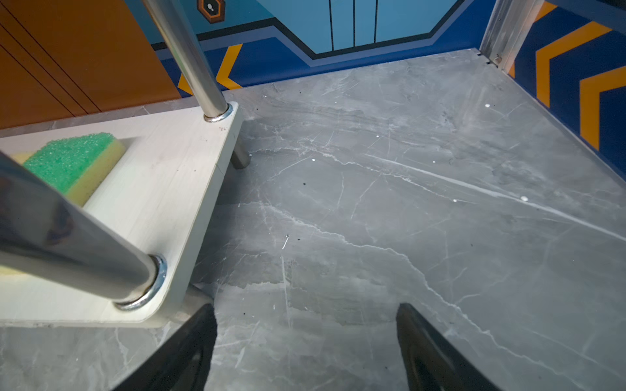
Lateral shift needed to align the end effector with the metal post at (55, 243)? left by 9.2 centimeters
